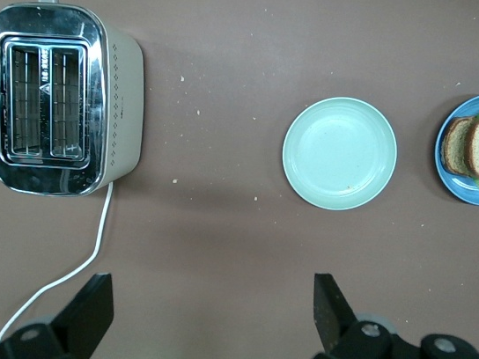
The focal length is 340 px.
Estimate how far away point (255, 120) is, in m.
0.610
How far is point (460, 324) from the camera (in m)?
0.647
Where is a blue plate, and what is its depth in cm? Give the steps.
Pixel: (340, 150)
Edges: (283, 153), (396, 153)
Apparent size = 396 - 283 = 113 px
Physical size ≈ 19.8 cm
Distance = focal length · physical size / apparent size = 340 · 19.8 / 113 = 59.6 cm
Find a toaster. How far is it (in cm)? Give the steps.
Pixel: (66, 72)
Edges: (66, 4), (66, 195)
Apparent size = 195 - 4 = 191 px
Physical size ≈ 24.1 cm
Distance = focal length · physical size / apparent size = 340 · 24.1 / 191 = 42.9 cm
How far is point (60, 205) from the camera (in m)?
0.637
